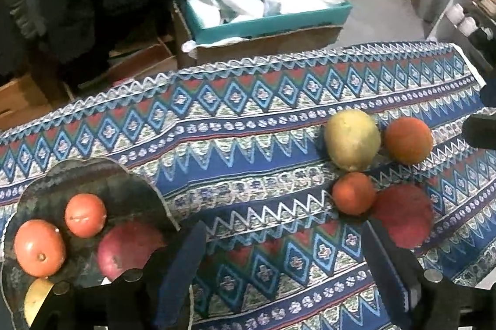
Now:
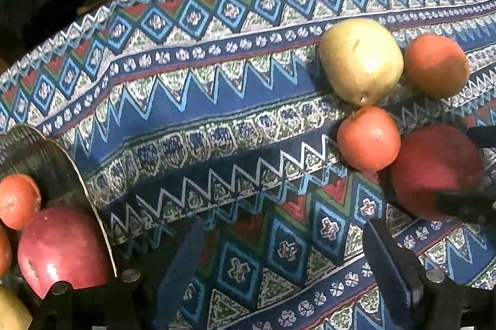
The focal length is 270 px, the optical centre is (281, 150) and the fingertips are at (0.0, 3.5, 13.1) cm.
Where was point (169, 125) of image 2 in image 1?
[221, 175]
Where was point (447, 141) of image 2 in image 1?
[412, 196]
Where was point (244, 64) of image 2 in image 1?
[271, 137]
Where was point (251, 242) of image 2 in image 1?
[274, 256]
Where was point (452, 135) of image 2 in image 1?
[417, 192]
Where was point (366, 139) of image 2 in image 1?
[352, 193]
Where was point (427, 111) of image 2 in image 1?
[400, 174]
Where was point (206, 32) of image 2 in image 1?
[244, 109]
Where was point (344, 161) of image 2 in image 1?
[336, 208]
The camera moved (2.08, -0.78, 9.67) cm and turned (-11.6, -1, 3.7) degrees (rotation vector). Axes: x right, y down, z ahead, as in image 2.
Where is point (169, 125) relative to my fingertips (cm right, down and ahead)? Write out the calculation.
In image 1: (221, 175)
Lens distortion: too large to triangulate
Depth ≈ 17.4 cm
Right of the camera ≈ -7.7 cm
Down from the camera ≈ -1.7 cm
From the fingertips = (right, down, depth) - fingertips = (-7.7, -1.7, 17.4) - (0.0, 3.5, 13.1) = (-7.7, -5.2, 4.3) cm
If I closed now, would that point be between the fingertips? no
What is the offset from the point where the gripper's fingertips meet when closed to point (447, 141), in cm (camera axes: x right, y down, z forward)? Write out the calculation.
In image 1: (412, 196)
Lens distortion: too large to triangulate
Depth ≈ 16.3 cm
Right of the camera ≈ 11.5 cm
Down from the camera ≈ -0.6 cm
From the fingertips = (right, down, depth) - fingertips = (11.5, -0.6, 16.3) - (0.0, 3.5, 13.1) = (11.5, -4.1, 3.2) cm
If I closed now, would that point be between the fingertips? no
